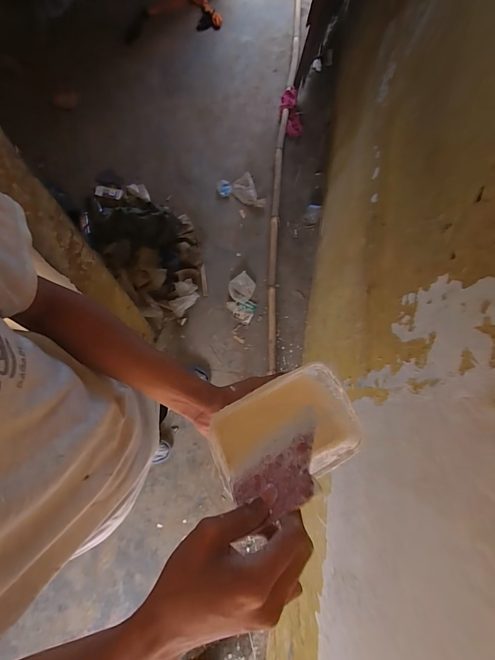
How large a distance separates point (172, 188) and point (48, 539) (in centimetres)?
162.5

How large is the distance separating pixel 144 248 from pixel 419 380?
1.145 m

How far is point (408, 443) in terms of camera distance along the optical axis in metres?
0.671

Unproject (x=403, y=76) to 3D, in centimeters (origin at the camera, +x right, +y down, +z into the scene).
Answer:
(48.7, -80.0, 100.5)

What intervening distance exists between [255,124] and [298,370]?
1.753 meters

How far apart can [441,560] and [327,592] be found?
50.4 centimetres

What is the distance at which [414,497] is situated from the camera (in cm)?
63.0

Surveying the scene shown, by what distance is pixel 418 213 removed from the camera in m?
0.796

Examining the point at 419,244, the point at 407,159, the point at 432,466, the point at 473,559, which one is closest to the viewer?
the point at 473,559

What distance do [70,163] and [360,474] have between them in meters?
1.962

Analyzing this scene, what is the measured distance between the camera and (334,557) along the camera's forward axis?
2.923ft

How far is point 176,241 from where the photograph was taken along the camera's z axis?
147.1cm

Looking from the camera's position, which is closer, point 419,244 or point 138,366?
point 138,366

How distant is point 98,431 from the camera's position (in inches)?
13.65

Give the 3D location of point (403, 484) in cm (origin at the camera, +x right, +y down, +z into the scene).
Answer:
(31.6, 31.5, 66.9)

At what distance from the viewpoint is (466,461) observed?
53.1cm

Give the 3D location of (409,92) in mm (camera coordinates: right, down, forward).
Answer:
(497, -737, 993)

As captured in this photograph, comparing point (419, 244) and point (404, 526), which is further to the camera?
point (419, 244)

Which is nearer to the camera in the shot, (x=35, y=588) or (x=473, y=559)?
(x=35, y=588)

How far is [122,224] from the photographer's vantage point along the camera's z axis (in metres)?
1.288

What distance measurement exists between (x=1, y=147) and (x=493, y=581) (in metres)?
0.859

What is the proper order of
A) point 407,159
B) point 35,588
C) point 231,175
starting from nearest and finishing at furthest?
point 35,588, point 407,159, point 231,175

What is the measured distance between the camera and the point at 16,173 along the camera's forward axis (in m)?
0.403
